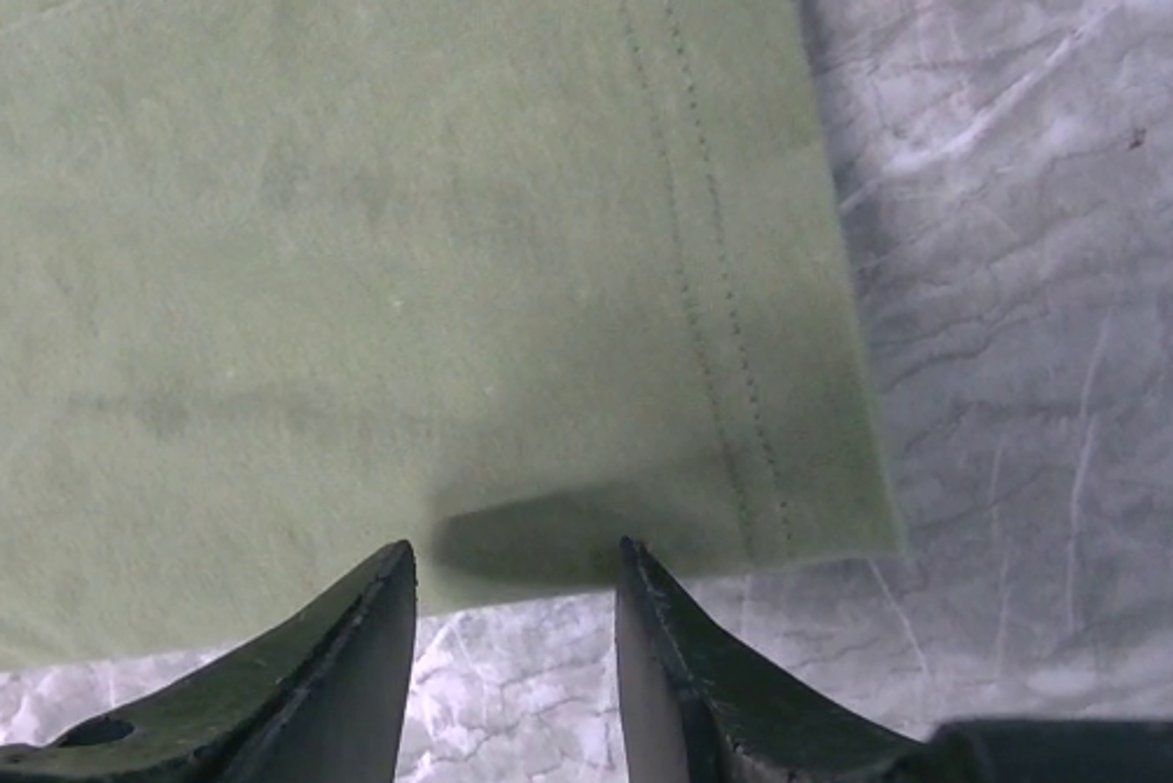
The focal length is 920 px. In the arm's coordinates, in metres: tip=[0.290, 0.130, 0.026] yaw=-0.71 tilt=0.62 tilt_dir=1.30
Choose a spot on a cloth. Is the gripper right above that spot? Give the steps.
Cloth: at (368, 225)
Spot straight below the gripper: (542, 531)
Offset right in the picture ≈ -0.030 m
Offset up in the picture ≈ 0.052 m
Picture right, in the arm's axes = (cos(yaw), sin(yaw)) = (cos(-0.71), sin(-0.71)) = (0.758, -0.652)
Picture up, in the arm's axes = (-sin(yaw), cos(yaw)) = (0.652, 0.758)
Move = offset right × picture right + offset up × picture up = -0.030 × (0.758, -0.652) + 0.052 × (0.652, 0.758) = (0.011, 0.059) m
Target = tip + move = (0.290, 0.130) + (0.011, 0.059) = (0.301, 0.189) m
Length of the move = √(0.011² + 0.059²) = 0.060 m
Lined up (within 0.02 m)? 0.060 ≥ 0.02, so no
